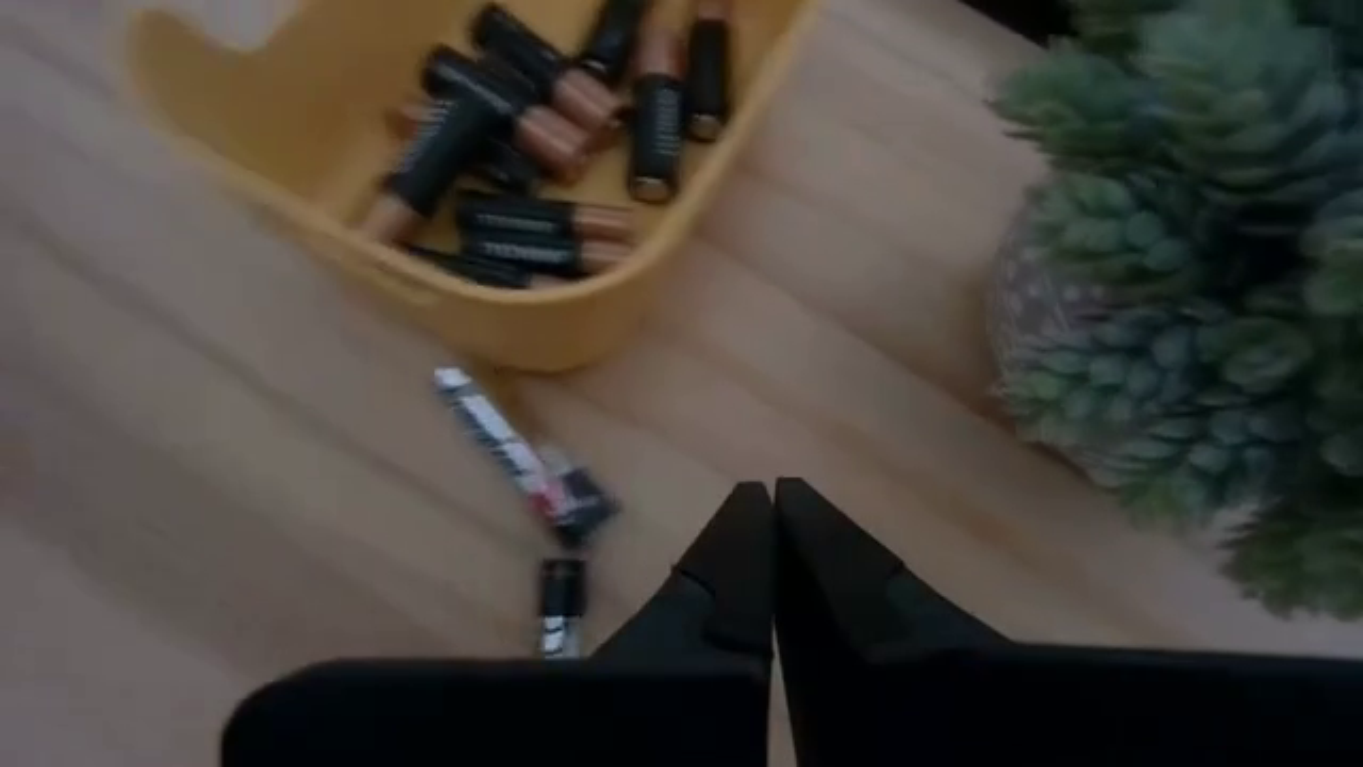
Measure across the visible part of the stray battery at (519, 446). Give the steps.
Actual size ≈ 4.9 cm
Opposite edges: (449, 367), (593, 530)
Size in the image = √((593 - 449)² + (530 - 367)²) = 217 px
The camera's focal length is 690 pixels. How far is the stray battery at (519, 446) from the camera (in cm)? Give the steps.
Distance = focal length × actual size / size in the image = 690 × 4.9 / 217 = 15.6 cm
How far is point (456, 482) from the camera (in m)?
0.156
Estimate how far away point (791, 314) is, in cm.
18.2
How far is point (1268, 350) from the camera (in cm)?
9.3
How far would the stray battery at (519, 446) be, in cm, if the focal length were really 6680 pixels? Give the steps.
Distance = focal length × actual size / size in the image = 6680 × 4.9 / 217 = 150.8 cm
